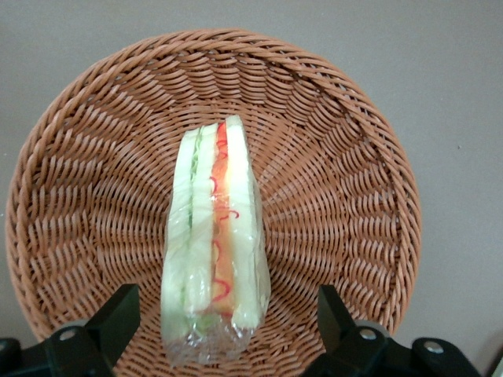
### Relative distance to fingertips: is the sandwich seen at <214, 236> or the basket seen at <345, 181> closer?
sandwich

